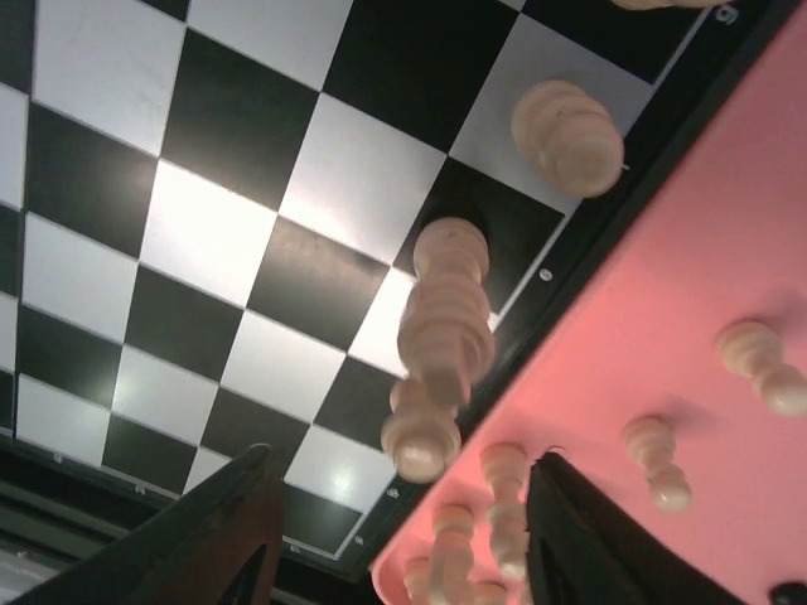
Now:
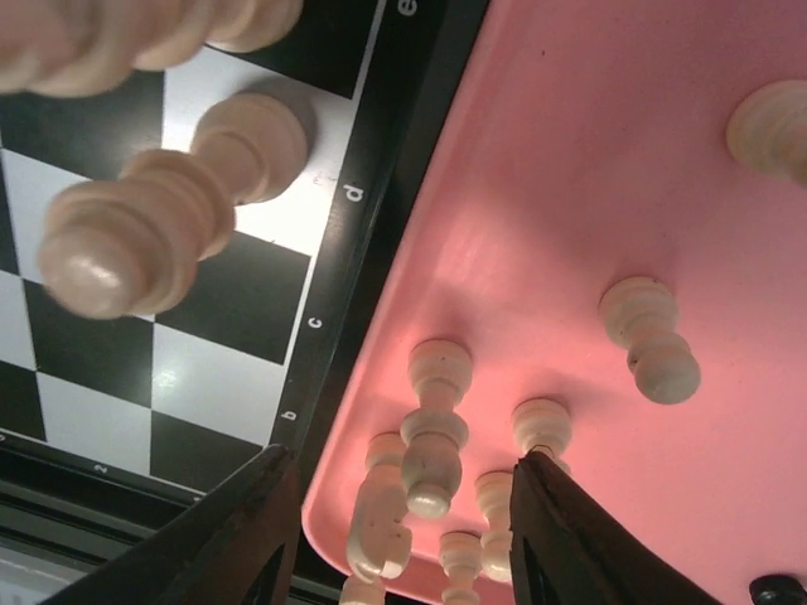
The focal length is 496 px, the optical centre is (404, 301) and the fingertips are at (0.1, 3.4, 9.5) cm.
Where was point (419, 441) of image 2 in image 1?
[505, 525]
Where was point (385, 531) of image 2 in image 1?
[459, 583]
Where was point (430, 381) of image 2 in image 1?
[503, 478]
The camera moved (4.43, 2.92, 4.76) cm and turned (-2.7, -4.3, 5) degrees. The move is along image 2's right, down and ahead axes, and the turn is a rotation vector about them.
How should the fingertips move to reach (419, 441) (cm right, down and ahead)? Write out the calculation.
Match in image 1: (505, 525)
Lens distortion: small
Without the rotation = (505, 525) rotated by (2.7, 4.3, -5) degrees = (560, 490)
Disparity in x = 560 − 419 = 141 px
Pixels from centre = 560 − 404 = 156 px
Depth = (focal length × move right − pixels from centre × move ahead) / disparity = (496 × 4.43 − 156 × 4.76) / 141 = (2197.28 − 742.56) / 141 = 1454.72 / 141 = 10.3 cm
Right of the camera = (x − centre x) × depth / focal length = (419 − 404) × 10.3 / 496 = 0.3 cm
Down from the camera = (y − centre y) × depth / focal length = (441 − 301) × 10.3 / 496 = 2.9 cm
Offset = (right, down, depth) − fingertips = (0.3, 2.9, 10.3) − (0.1, 3.4, 9.5) = (0.2, -0.5, 0.8) cm
If I closed now, would that point be between the fingertips? maybe
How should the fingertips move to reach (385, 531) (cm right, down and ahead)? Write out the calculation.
Match in image 1: (459, 583)
Lens distortion: small
Without the rotation = (459, 583) rotated by (2.7, 4.3, -5) degrees = (518, 549)
Disparity in x = 518 − 385 = 133 px
Pixels from centre = 518 − 404 = 114 px
Depth = (focal length × move right − pixels from centre × move ahead) / disparity = (496 × 4.43 − 114 × 4.76) / 133 = (2197.28 − 542.64) / 133 = 1654.64 / 133 = 12.4 cm
Right of the camera = (x − centre x) × depth / focal length = (385 − 404) × 12.4 / 496 = -0.5 cm
Down from the camera = (y − centre y) × depth / focal length = (531 − 301) × 12.4 / 496 = 5.8 cm
Offset = (right, down, depth) − fingertips = (-0.5, 5.8, 12.4) − (0.1, 3.4, 9.5) = (-0.6, 2.4, 2.9) cm
If I closed now, would that point be between the fingertips? no
